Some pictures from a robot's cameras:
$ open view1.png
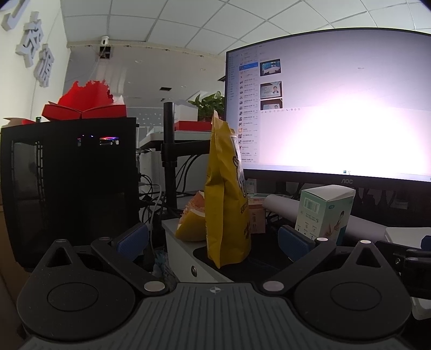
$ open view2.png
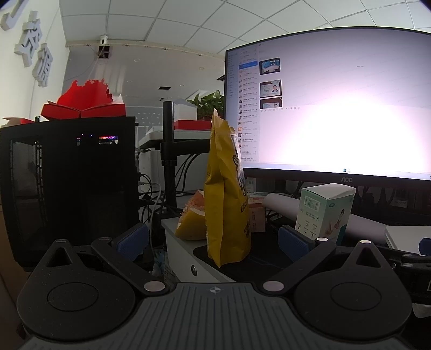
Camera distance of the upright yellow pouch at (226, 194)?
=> 265 millimeters.
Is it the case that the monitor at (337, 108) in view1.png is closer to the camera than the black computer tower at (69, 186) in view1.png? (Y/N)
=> Y.
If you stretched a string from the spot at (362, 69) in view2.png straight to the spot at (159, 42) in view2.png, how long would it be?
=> 2916 millimeters.
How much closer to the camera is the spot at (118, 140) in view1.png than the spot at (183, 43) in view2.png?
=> 1973 millimeters.
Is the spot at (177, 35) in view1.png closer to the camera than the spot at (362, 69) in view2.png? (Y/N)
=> N.
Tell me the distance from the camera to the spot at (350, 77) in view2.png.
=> 295 millimeters.
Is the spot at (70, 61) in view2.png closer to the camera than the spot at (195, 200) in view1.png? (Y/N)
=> N.
